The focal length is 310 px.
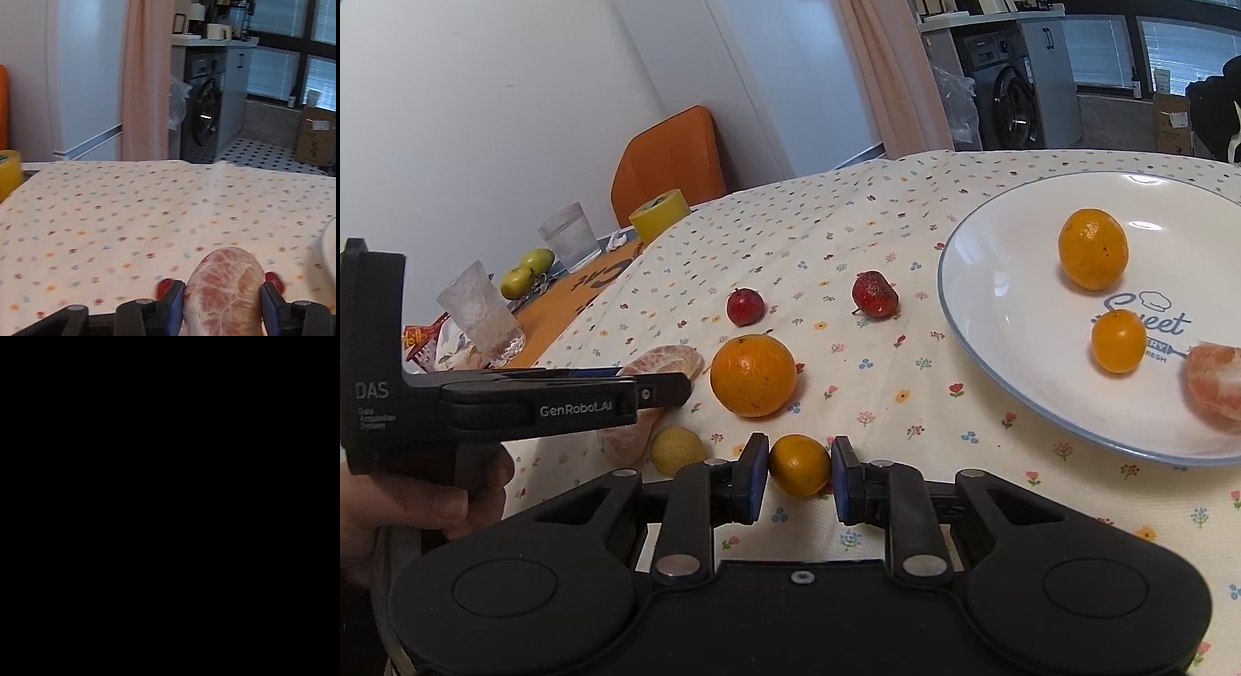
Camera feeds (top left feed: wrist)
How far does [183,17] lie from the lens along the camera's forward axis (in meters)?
1.635

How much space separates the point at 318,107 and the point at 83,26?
2.311 meters

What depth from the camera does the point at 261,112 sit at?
274.8 cm

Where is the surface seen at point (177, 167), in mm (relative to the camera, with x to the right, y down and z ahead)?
(16, -1, 506)

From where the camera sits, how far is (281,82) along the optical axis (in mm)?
2678

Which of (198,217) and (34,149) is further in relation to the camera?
(34,149)

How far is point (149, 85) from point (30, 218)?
36.90 inches

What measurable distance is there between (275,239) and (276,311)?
0.829 ft

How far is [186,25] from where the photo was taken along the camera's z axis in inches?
69.00

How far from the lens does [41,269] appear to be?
0.951ft

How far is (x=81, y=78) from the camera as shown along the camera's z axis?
0.966 m

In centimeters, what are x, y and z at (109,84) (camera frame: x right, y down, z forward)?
(-21.7, -30.5, 110.2)

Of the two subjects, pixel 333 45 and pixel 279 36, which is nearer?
pixel 333 45

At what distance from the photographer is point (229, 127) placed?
2517 millimetres

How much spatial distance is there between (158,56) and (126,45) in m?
0.152

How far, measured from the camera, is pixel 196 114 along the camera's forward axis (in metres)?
1.815

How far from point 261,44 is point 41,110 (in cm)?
230.4

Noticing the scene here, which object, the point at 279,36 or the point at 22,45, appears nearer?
the point at 22,45

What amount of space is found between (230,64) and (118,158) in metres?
1.328

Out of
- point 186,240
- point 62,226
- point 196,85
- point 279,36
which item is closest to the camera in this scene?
point 186,240

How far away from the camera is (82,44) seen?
92.1 centimetres

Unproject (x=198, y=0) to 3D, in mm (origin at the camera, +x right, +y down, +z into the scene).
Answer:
(200, -1492, 2469)

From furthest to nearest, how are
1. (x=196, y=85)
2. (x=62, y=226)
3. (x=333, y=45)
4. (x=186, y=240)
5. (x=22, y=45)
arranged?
(x=333, y=45), (x=196, y=85), (x=22, y=45), (x=62, y=226), (x=186, y=240)
